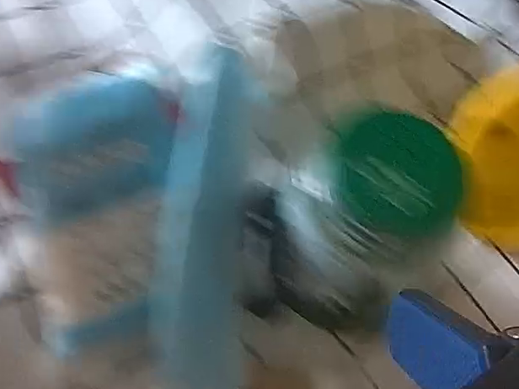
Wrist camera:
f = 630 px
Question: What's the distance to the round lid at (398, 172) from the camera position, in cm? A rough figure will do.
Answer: 23

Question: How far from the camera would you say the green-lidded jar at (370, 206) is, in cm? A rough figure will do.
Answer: 22

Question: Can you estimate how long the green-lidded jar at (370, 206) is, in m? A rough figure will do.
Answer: 0.09

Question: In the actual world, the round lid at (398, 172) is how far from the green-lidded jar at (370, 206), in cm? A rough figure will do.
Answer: 2

